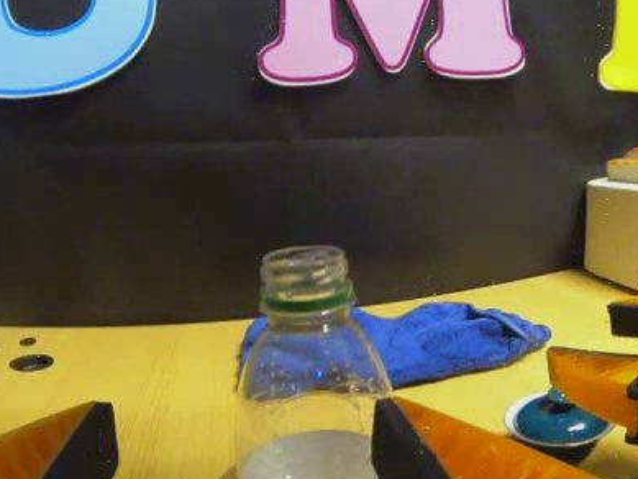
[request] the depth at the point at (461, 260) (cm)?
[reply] 74.2 cm
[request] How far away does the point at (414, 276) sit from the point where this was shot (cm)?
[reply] 73.1 cm
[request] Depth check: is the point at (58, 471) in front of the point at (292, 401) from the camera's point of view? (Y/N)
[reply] Y
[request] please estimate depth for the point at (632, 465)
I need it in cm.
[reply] 30.6 cm
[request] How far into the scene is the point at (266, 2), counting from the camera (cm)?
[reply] 53.2 cm
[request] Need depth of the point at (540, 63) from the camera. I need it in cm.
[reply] 64.8 cm
